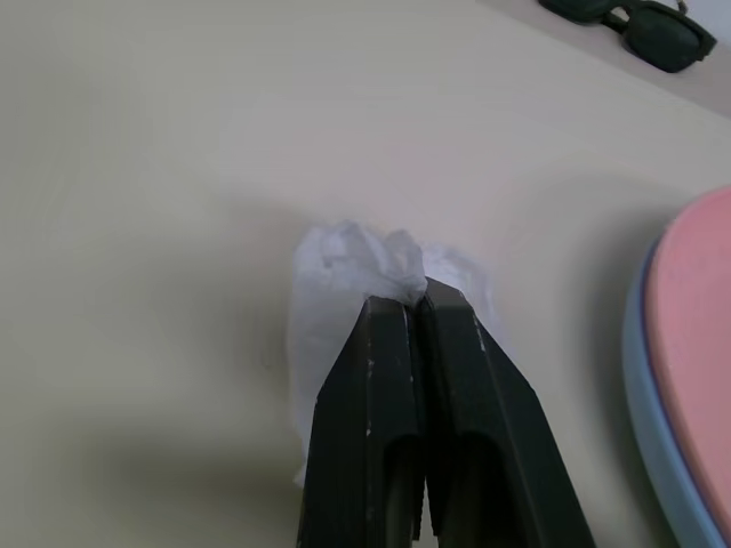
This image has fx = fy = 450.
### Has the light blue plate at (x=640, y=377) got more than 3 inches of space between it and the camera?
Yes

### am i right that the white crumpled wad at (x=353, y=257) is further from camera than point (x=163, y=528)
Yes

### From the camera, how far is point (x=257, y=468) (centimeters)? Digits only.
9

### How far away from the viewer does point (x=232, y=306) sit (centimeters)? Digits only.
12

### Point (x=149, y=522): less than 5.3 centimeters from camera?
No

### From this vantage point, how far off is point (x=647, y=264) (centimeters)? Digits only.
15

